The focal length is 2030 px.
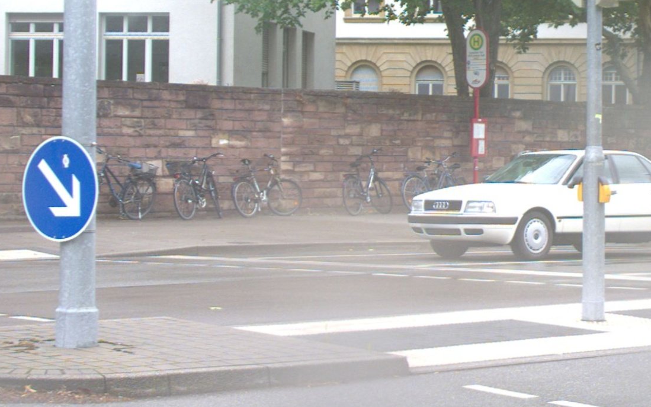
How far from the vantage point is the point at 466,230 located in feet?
82.6

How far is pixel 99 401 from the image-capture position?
10.4m

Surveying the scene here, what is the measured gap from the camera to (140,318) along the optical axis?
13546mm

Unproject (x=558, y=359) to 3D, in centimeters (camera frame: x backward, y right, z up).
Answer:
(-1257, 144, -96)

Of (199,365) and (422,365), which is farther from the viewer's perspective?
(422,365)

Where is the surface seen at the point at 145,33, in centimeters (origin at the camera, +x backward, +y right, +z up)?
(-4738, -419, 393)

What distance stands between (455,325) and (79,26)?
34.7 m

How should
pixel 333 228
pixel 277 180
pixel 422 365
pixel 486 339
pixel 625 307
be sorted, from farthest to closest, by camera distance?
1. pixel 277 180
2. pixel 333 228
3. pixel 625 307
4. pixel 486 339
5. pixel 422 365

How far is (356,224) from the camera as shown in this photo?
32.4 meters

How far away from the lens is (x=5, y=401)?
1085 centimetres

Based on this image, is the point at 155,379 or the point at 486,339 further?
the point at 486,339

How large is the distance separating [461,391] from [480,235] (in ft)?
44.7

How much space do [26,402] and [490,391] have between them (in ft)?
8.50

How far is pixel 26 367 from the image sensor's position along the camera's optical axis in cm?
1088

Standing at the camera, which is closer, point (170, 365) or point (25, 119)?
point (170, 365)

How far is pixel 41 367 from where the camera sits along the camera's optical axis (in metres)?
10.9

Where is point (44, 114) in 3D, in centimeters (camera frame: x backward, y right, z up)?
(-3184, -439, 139)

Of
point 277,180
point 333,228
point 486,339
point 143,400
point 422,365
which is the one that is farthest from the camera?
point 277,180

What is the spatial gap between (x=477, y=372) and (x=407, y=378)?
0.54 meters

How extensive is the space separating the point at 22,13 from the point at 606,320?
1375 inches

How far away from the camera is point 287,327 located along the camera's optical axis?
45.8 feet

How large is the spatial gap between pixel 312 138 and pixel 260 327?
22.5 metres

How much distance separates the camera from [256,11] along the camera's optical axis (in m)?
46.9
